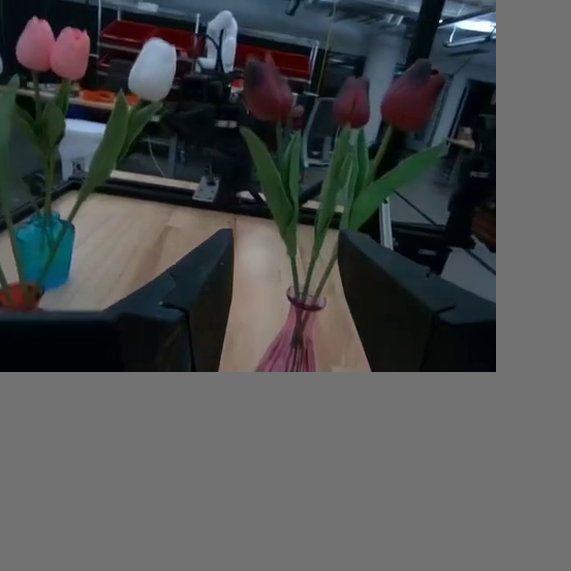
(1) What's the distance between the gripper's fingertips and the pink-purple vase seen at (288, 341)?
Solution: 0.224m
